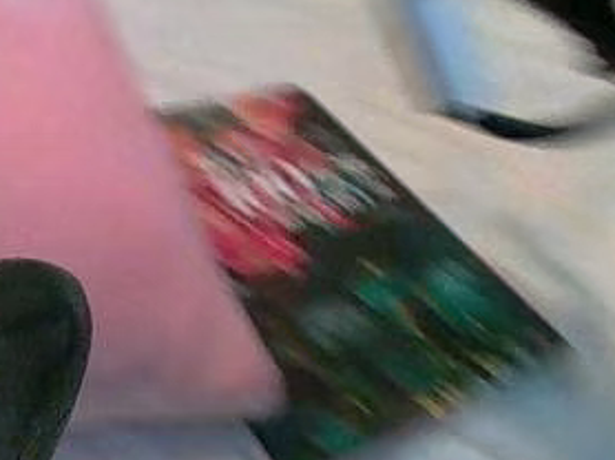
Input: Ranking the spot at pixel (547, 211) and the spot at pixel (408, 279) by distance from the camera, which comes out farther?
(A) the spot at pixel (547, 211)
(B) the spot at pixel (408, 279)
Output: A
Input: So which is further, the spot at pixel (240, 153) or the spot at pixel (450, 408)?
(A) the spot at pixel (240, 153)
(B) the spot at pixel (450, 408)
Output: A
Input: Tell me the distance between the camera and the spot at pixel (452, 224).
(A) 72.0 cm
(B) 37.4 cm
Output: B
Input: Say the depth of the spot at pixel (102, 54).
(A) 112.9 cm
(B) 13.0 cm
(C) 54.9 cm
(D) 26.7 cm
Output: D
